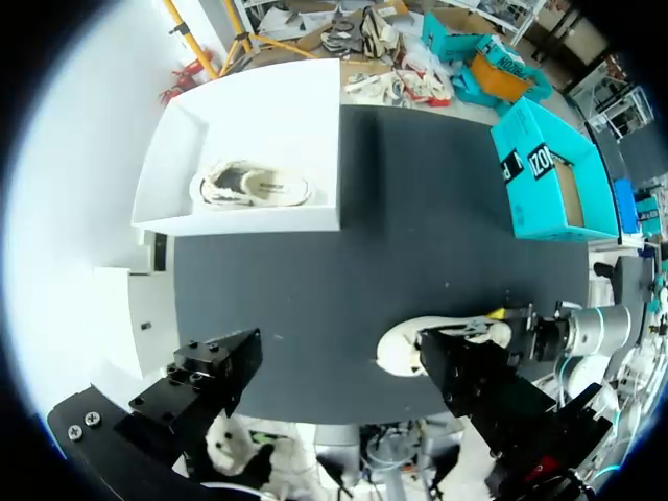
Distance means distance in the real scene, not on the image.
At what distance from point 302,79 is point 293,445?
1.80 m

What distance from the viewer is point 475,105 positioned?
47.11 inches

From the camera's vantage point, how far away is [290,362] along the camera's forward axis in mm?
376

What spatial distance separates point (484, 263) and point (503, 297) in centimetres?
9.3

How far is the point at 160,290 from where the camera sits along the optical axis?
3.325 ft

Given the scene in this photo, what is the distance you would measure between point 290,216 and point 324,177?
14.6 centimetres

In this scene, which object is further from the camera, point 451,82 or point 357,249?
point 451,82

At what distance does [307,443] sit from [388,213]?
4.919ft

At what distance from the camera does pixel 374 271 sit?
385 millimetres

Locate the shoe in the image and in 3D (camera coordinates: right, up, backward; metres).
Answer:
(399, 347), at (0.088, -0.141, -0.324)

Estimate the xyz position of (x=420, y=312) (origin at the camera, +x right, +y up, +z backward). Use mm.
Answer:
(139, -98, -379)

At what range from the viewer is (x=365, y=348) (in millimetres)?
376

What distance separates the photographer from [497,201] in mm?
390

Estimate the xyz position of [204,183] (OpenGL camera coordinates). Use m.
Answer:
(-0.261, 0.141, -0.334)

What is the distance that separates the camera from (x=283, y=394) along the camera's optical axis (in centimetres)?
37.2

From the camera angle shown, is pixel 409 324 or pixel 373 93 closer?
pixel 409 324

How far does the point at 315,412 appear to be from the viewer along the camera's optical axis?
1.210 ft

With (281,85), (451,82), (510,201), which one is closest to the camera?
(281,85)
